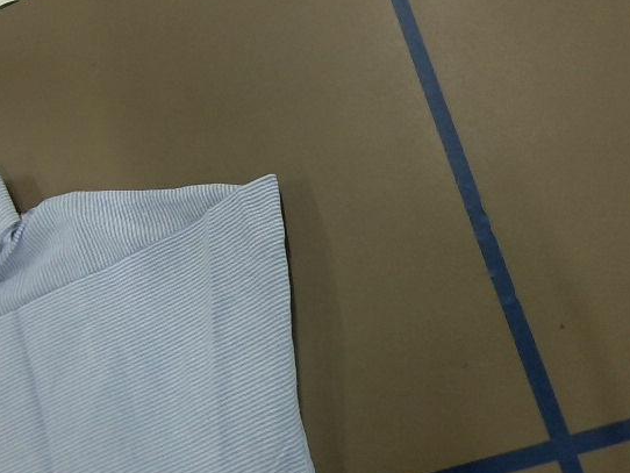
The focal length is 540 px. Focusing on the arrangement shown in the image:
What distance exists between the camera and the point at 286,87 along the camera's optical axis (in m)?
0.346

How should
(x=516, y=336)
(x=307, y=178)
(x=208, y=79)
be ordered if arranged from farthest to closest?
(x=208, y=79) > (x=307, y=178) > (x=516, y=336)

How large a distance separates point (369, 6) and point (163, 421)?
28.6 centimetres

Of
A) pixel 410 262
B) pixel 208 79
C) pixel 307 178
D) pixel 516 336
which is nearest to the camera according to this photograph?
pixel 516 336

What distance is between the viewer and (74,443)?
32.9 cm

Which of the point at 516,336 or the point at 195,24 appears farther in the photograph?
the point at 195,24

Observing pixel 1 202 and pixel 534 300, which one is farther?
pixel 1 202

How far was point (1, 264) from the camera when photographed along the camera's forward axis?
36.5 cm

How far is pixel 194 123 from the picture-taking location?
1.176 feet

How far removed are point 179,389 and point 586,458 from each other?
0.733 feet

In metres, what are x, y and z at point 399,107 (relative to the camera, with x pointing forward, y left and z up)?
(0.325, -0.051, 0.079)

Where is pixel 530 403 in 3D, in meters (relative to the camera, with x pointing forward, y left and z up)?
(0.278, -0.112, -0.087)

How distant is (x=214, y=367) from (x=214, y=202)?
3.92 inches

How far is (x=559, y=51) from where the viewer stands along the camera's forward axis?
0.307 meters

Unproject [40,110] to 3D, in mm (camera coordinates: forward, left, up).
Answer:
(392, 198, 91)

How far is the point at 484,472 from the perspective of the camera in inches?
10.94

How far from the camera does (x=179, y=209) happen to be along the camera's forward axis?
0.346m

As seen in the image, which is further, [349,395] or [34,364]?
[34,364]

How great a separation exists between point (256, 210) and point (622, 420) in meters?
0.224

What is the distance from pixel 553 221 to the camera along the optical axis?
0.956 ft

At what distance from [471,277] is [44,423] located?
0.896 ft

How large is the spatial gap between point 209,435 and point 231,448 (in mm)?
15

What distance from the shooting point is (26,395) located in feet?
1.135
